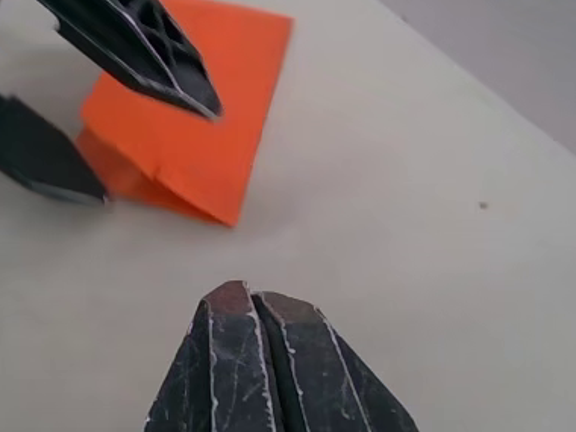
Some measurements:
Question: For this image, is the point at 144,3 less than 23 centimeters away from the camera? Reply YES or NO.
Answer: YES

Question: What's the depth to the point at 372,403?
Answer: 6.8 centimeters

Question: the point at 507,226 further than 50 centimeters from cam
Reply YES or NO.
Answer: NO

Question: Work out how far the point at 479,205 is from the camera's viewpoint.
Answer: 23.8 centimeters

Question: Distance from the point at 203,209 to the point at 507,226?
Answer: 11.3 centimeters

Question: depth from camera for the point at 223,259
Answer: 20.2 centimeters

